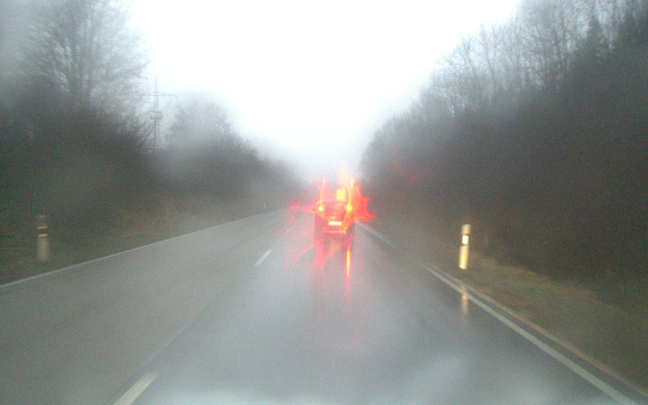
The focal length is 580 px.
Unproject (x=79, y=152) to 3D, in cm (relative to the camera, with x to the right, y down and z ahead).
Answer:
(-1079, -211, 2560)

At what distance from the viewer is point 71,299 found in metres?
8.71

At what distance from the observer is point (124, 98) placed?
31.3 meters

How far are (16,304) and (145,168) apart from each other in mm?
26582

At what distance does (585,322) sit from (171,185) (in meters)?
36.6

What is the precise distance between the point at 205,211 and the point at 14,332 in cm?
3608

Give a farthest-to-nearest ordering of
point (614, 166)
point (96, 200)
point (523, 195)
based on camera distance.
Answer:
point (96, 200), point (523, 195), point (614, 166)

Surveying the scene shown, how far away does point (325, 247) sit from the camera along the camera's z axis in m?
22.8

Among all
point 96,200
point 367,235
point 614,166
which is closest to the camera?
point 614,166

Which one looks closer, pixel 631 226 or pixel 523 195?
pixel 631 226

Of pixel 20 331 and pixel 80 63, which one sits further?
pixel 80 63

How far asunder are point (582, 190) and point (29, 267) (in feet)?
47.5

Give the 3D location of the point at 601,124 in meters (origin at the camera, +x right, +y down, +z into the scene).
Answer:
(7.94, -2.14, 16.37)

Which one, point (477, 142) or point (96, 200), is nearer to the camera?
point (96, 200)

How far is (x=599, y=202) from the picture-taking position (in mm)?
15278

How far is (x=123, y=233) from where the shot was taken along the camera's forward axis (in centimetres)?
2242

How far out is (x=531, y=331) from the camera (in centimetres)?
679

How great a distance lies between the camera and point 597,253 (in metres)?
14.7

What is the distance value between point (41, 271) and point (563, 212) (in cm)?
1557

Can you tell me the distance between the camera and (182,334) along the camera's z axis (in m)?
6.54

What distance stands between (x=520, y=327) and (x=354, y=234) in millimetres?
15781

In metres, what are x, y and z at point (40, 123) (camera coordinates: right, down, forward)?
(-10.61, -2.81, 21.71)

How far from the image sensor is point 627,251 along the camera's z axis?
13978 mm
